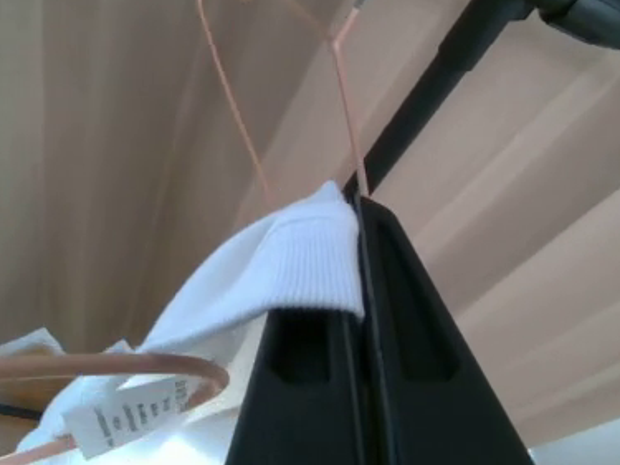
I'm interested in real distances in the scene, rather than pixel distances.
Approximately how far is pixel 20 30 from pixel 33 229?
375 millimetres

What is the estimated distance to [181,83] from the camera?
2.074ft

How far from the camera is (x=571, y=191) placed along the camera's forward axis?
473 mm

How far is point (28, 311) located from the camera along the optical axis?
41.50 inches

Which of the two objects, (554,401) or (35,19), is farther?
(554,401)

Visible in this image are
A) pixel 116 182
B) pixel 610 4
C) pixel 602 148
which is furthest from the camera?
pixel 116 182

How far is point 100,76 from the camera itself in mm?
595

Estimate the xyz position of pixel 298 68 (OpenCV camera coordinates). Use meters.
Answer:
(-0.012, -0.171, 0.555)

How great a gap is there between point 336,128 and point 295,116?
0.050 m

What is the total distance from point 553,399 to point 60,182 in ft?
2.558

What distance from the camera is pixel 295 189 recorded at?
2.212ft

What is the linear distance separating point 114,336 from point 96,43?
2.412 feet

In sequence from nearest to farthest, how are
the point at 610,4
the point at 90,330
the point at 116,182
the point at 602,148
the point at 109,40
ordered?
1. the point at 610,4
2. the point at 602,148
3. the point at 109,40
4. the point at 116,182
5. the point at 90,330

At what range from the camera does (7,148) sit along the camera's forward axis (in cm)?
71.6

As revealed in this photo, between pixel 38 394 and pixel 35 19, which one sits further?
pixel 38 394

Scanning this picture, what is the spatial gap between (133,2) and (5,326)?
31.85 inches

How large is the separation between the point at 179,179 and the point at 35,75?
8.90 inches

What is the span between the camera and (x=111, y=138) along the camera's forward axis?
2.209 ft

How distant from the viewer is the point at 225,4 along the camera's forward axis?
52.7cm

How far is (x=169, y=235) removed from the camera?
0.876m

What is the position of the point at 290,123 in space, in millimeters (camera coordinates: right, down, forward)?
(-23, -125, 610)

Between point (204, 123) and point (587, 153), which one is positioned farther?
point (204, 123)

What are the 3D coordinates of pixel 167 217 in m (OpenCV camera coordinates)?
(-0.227, -0.024, 0.847)
